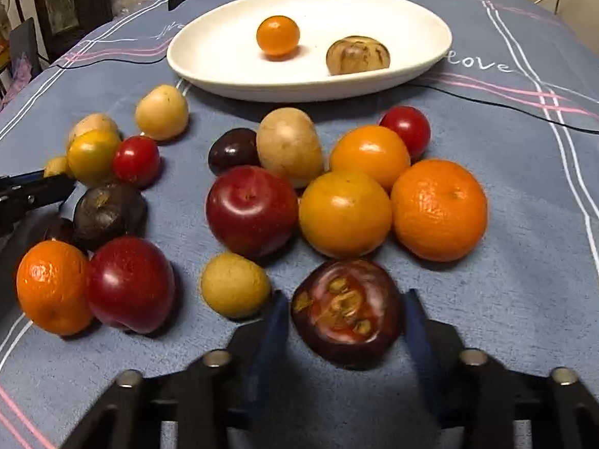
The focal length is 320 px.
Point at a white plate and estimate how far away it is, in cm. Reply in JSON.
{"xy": [215, 51], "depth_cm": 25.6}
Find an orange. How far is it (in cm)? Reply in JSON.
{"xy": [440, 204], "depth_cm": 12.0}
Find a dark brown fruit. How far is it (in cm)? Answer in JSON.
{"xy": [346, 308], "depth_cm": 10.7}
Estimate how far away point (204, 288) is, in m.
0.109
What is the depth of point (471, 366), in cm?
7.2
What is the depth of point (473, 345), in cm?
11.7
